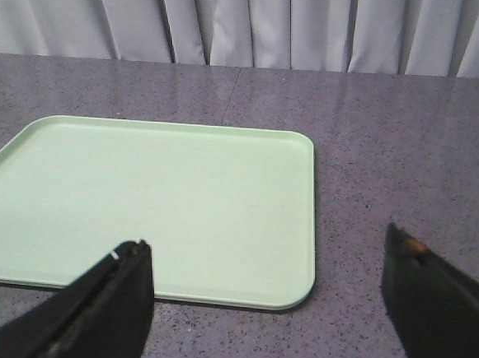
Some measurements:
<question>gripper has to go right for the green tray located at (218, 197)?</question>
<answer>no</answer>
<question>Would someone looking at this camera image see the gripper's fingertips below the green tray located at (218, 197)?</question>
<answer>yes</answer>
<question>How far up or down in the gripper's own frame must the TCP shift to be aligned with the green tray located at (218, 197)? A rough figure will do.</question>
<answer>down 13 centimeters</answer>
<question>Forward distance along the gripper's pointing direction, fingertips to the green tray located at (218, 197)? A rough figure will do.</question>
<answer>approximately 30 centimeters</answer>
